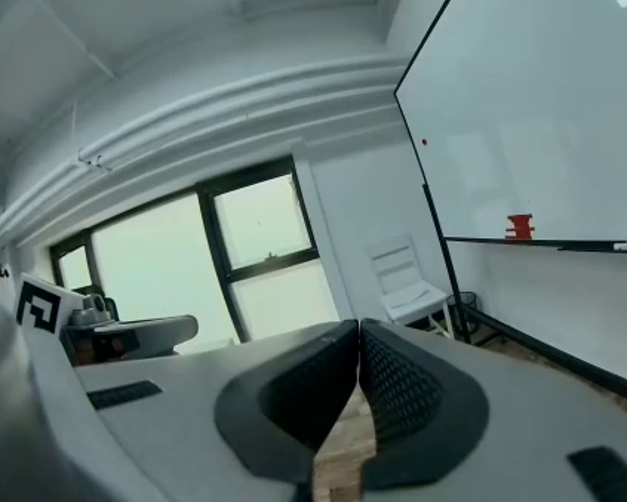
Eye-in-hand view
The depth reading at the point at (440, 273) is 5.5 ft.
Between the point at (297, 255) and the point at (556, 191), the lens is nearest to the point at (556, 191).
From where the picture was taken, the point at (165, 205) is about 7.0 ft away.
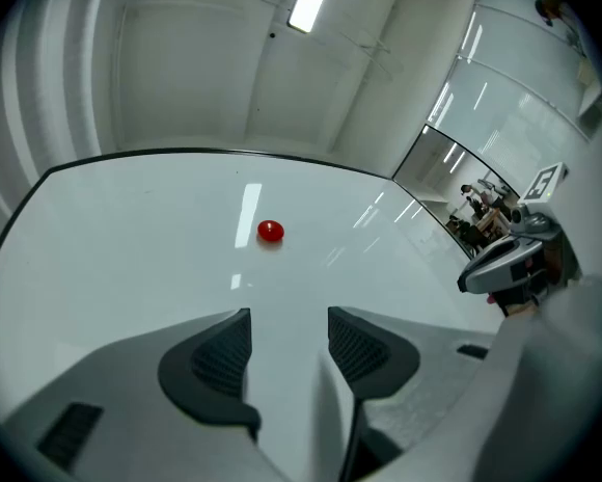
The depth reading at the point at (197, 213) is 0.5 ft.
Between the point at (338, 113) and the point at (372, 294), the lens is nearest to the point at (372, 294).
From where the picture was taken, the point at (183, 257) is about 0.4 ft away.
